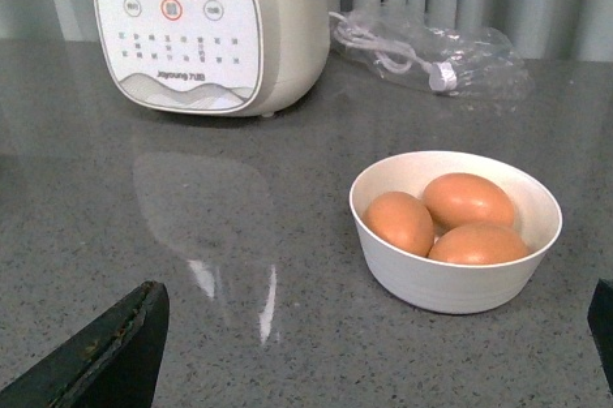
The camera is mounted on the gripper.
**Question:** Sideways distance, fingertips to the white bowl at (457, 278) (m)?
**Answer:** 0.055m to the right.

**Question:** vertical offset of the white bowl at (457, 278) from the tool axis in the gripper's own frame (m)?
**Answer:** 0.100m down.

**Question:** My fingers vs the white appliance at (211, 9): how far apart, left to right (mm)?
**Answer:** 103mm to the left.

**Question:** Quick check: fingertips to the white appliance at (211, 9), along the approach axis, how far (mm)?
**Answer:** 356mm.

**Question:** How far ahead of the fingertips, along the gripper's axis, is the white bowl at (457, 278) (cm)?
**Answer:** 12.1cm.

